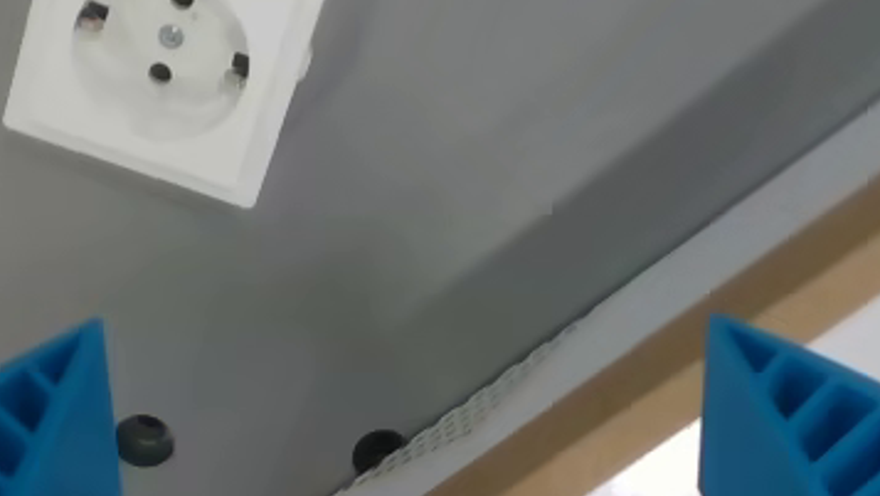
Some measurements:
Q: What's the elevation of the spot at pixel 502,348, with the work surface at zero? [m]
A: 0.000 metres
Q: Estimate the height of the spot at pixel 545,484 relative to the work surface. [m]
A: 0.060 metres
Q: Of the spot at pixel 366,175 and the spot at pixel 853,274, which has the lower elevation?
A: the spot at pixel 366,175
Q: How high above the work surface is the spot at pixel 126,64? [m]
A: 0.036 metres
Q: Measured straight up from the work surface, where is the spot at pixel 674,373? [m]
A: 0.059 metres
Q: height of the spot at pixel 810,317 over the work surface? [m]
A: 0.061 metres
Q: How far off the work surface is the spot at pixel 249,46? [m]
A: 0.049 metres
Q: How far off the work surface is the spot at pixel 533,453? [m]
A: 0.052 metres
